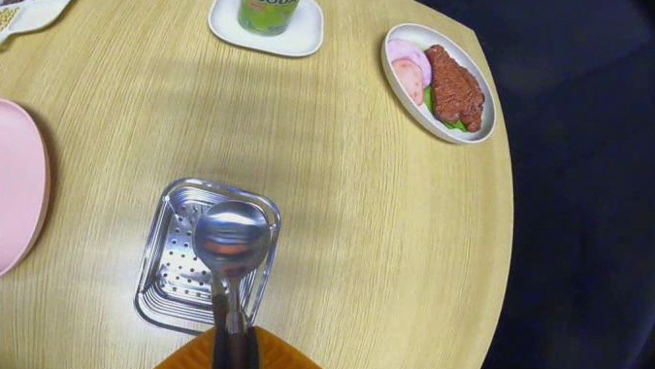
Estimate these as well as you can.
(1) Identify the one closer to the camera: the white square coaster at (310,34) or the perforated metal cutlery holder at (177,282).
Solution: The perforated metal cutlery holder.
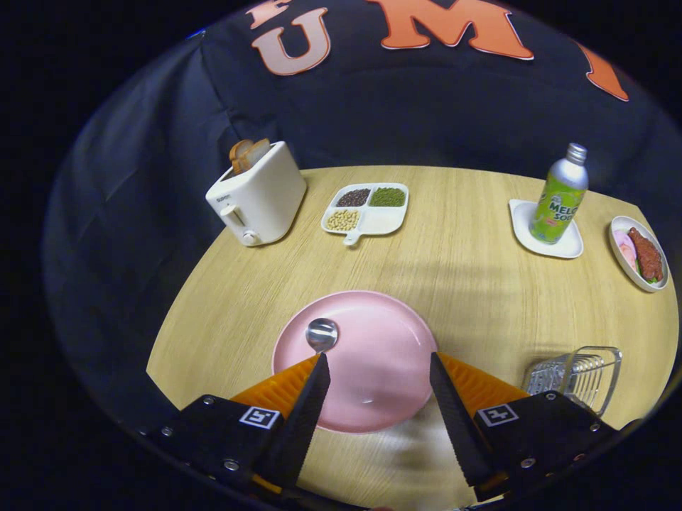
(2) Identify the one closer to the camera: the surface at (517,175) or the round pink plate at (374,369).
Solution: The round pink plate at (374,369).
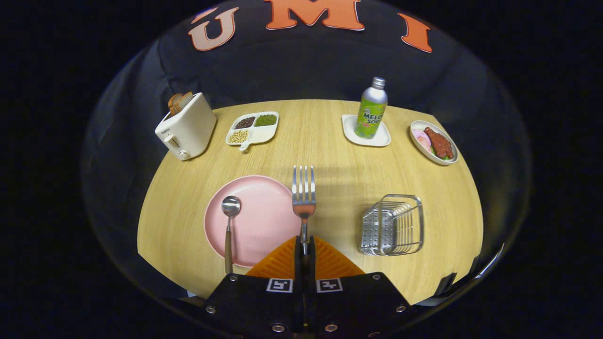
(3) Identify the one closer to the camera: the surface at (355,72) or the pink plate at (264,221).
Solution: The pink plate at (264,221).
